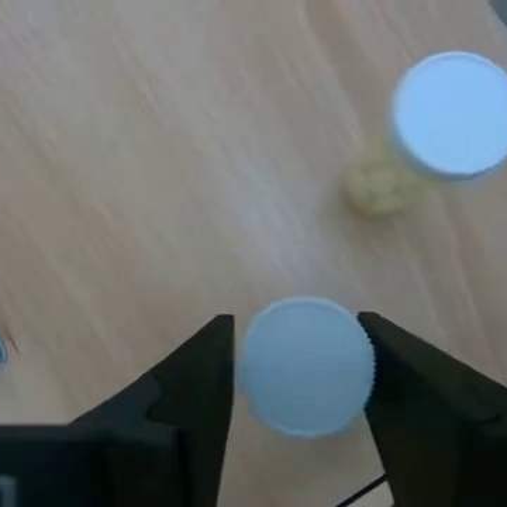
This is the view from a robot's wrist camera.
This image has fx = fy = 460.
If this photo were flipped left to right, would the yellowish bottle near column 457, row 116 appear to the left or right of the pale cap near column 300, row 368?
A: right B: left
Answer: B
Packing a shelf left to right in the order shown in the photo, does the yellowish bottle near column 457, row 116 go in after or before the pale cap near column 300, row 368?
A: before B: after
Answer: B
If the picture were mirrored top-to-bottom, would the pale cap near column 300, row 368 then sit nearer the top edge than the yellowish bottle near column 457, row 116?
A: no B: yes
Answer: B
